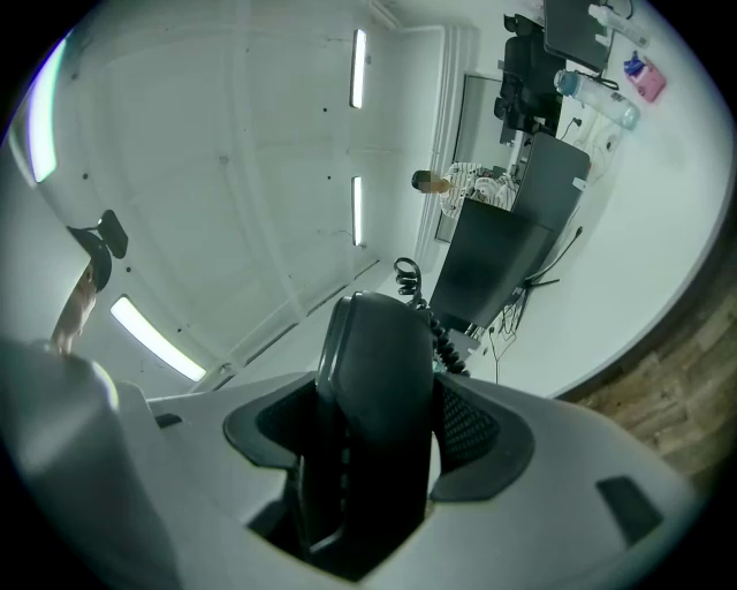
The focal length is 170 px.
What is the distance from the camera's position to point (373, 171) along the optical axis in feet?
10.744

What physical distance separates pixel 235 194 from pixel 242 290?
53.55 inches

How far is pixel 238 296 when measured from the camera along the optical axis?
222.1 centimetres

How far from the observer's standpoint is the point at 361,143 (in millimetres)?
2583

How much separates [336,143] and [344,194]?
3.016ft

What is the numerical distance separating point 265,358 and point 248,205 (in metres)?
2.678

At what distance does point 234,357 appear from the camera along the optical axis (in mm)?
2443

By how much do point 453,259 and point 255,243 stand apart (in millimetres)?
2499

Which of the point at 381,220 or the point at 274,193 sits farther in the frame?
the point at 381,220

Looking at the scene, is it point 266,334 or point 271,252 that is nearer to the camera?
point 271,252

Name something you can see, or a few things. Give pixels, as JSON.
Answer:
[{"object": "coiled cord", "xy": [443, 335]}, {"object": "telephone", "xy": [372, 392]}]

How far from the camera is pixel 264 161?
1.665 m

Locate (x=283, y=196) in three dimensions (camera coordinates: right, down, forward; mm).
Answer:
(-1284, -1384, 2155)

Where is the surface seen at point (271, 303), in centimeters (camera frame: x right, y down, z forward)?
(-179.3, 20.1, 279.7)

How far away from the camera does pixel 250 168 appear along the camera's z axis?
4.931 feet

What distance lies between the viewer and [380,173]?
3.414 meters

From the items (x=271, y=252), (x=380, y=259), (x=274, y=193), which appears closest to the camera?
(x=274, y=193)

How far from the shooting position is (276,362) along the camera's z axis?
288.7cm
